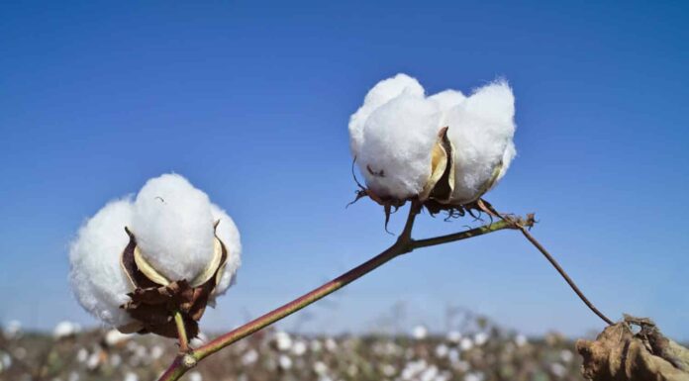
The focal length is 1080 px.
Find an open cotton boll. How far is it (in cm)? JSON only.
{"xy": [102, 263], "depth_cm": 45.5}
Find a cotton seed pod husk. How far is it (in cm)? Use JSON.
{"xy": [167, 293], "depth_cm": 44.3}
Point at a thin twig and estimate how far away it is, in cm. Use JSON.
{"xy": [548, 258], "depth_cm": 46.3}
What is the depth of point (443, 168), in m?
0.45
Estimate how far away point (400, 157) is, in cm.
44.5
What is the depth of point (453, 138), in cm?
45.8
